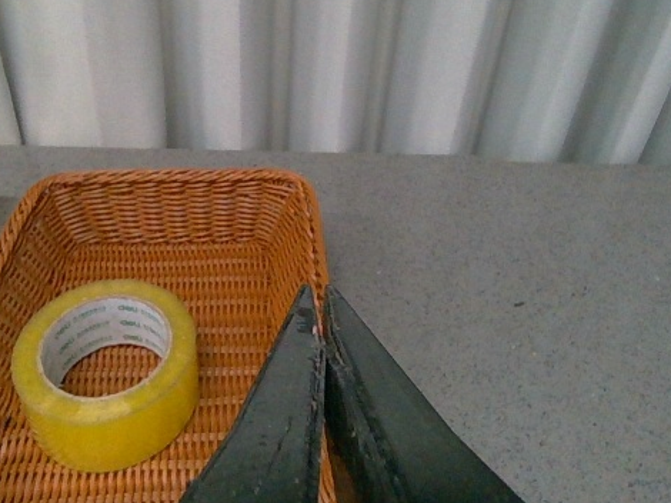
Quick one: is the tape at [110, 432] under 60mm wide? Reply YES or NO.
NO

